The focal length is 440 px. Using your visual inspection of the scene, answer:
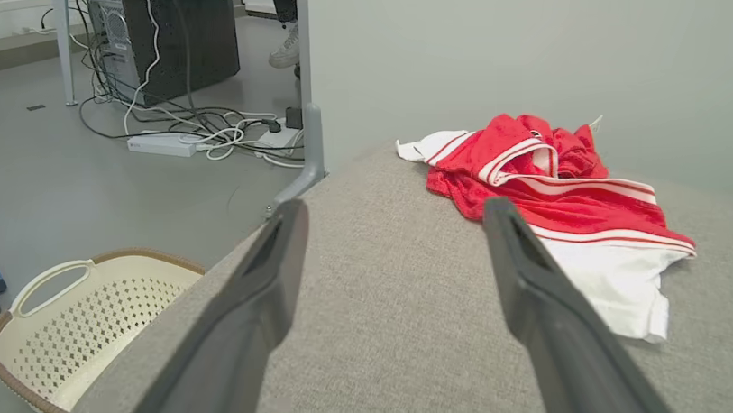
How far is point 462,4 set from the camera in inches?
28.82

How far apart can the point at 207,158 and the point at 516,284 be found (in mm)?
1366

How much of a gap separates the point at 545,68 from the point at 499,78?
0.081 meters

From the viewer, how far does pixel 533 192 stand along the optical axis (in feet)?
1.230

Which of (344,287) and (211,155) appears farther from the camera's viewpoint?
(211,155)

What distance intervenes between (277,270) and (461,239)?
0.284 meters

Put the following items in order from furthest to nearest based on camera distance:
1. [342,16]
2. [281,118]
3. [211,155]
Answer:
1. [281,118]
2. [211,155]
3. [342,16]

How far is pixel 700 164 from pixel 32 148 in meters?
1.719

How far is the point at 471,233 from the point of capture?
14.06 inches

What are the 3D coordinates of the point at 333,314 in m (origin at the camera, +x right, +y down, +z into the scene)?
(-0.021, 0.070, 0.296)

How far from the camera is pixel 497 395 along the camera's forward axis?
238 millimetres

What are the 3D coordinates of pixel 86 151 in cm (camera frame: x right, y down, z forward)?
(-83.8, -16.7, 137.5)

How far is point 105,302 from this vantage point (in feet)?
2.332

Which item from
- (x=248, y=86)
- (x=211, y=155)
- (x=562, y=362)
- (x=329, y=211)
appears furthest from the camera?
(x=248, y=86)

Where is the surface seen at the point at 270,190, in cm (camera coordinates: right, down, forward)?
(-25.2, -4.2, 119.1)

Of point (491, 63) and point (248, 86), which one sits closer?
point (491, 63)

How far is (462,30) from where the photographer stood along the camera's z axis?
2.475ft

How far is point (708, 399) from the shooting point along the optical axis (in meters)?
0.223

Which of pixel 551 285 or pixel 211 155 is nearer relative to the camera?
pixel 551 285

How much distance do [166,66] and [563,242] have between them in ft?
5.504

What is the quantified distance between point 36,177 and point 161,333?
120.6cm

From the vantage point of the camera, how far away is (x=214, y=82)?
75.58 inches

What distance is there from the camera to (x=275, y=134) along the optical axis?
1442mm
